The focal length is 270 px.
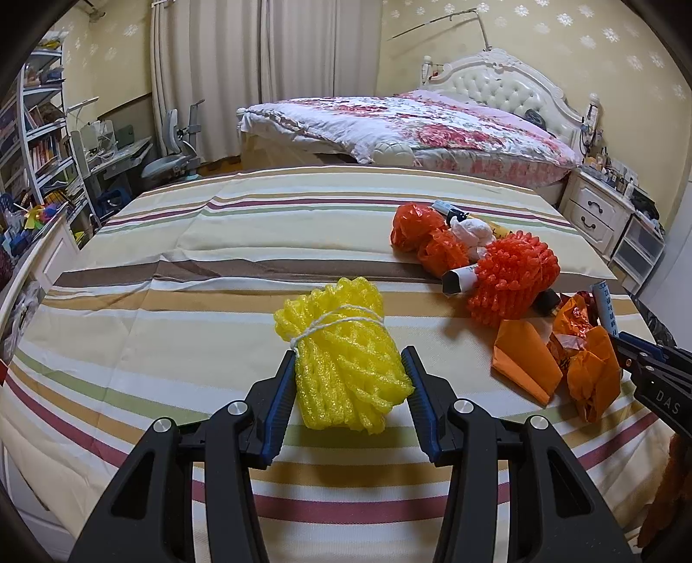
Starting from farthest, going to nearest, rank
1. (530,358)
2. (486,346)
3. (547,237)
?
(547,237)
(486,346)
(530,358)

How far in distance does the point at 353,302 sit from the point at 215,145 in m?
2.827

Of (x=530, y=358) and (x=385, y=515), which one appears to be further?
(x=530, y=358)

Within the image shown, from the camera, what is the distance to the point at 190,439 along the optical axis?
2.41 inches

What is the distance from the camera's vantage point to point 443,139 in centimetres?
62.2

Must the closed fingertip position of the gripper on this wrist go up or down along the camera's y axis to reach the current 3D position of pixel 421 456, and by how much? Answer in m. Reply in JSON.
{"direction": "down", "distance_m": 0.049}

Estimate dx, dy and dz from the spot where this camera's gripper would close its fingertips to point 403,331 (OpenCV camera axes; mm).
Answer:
(35, -9, 39)

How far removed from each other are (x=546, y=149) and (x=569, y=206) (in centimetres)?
57.1

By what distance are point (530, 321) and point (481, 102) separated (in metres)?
2.485

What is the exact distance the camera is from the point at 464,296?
0.192 meters

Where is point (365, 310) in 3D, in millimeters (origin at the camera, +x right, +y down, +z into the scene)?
(7, 8, 115)

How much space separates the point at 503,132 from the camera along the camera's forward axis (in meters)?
1.011

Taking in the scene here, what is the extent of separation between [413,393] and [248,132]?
73.19 inches

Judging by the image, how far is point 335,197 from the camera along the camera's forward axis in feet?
1.007

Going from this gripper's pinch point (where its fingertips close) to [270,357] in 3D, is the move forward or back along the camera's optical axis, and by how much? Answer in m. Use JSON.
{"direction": "forward", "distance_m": 0.022}

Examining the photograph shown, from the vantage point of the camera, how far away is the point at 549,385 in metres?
0.125

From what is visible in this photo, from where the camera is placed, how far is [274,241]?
0.782ft

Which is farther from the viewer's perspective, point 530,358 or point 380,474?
point 530,358

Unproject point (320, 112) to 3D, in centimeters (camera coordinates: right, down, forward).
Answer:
(-10.7, -65.8, 81.9)

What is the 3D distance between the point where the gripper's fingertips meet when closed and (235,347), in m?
0.077

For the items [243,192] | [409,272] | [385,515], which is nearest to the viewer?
[385,515]

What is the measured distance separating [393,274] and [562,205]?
6.250ft

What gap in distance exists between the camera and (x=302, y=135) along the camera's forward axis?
0.764 metres

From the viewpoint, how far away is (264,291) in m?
0.192

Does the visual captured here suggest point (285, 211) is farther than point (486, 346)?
Yes

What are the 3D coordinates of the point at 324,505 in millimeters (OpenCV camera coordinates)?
(-12, 100, 94)

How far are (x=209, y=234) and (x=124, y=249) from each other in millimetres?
132
